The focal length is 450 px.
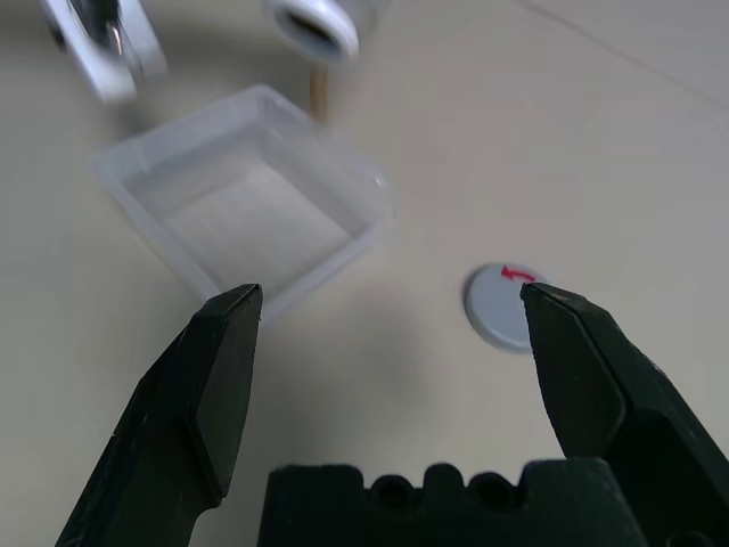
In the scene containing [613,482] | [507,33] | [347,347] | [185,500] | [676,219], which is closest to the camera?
[613,482]

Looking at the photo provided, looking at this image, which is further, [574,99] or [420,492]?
[574,99]

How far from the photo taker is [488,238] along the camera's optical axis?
10.34 inches

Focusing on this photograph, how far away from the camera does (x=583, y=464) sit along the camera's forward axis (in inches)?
2.52

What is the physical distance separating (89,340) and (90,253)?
0.050 meters

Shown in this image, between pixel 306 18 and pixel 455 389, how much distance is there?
183mm

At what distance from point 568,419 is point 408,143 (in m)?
0.238

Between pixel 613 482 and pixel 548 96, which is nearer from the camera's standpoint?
pixel 613 482

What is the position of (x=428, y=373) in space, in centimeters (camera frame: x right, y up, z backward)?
(3.3, -4.6, -21.0)

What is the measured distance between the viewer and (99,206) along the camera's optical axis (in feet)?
0.808

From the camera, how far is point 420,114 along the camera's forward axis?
323 millimetres

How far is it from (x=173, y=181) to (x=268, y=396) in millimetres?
132

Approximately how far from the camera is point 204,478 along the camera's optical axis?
0.086m

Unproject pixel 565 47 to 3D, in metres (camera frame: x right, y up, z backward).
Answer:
(0.187, 0.203, -0.406)

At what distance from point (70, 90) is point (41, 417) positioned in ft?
0.742

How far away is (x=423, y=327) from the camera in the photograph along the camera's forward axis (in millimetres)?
224

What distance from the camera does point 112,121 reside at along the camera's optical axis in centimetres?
28.7

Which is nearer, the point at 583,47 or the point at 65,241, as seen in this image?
the point at 65,241

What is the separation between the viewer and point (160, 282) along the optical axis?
0.223 metres

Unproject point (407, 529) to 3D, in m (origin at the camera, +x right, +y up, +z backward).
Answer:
(0.006, -0.032, -0.057)

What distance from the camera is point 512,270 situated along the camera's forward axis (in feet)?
0.806

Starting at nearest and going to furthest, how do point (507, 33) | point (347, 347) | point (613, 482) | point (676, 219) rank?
point (613, 482), point (347, 347), point (676, 219), point (507, 33)

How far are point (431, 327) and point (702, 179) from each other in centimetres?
24.3
